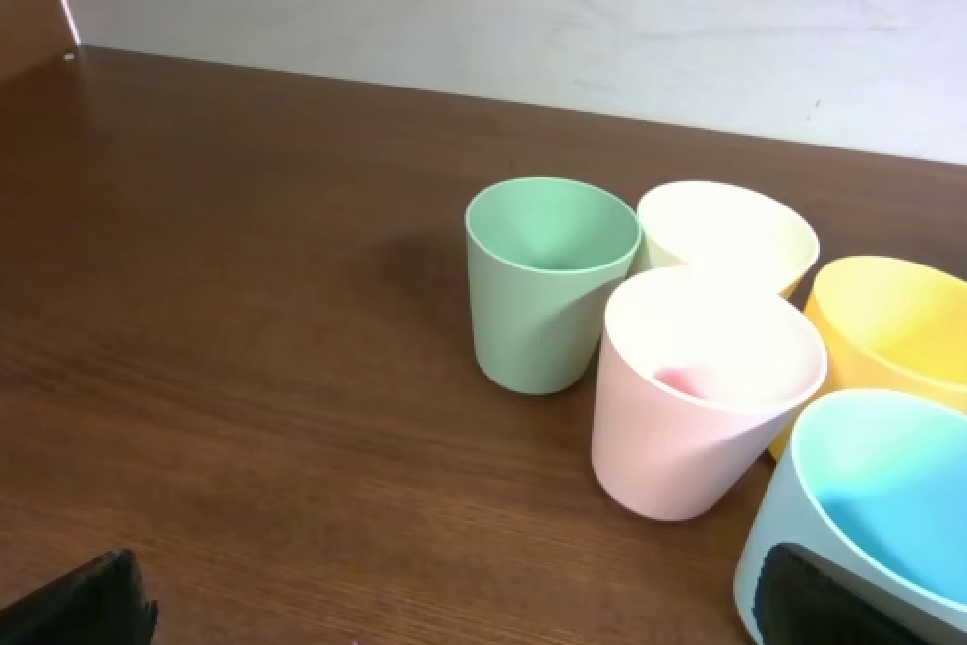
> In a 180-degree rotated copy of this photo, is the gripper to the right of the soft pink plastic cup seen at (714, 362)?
yes
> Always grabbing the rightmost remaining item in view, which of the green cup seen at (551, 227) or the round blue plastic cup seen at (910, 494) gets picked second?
the green cup
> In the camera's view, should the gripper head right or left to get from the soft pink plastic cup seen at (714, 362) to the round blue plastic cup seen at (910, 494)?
right
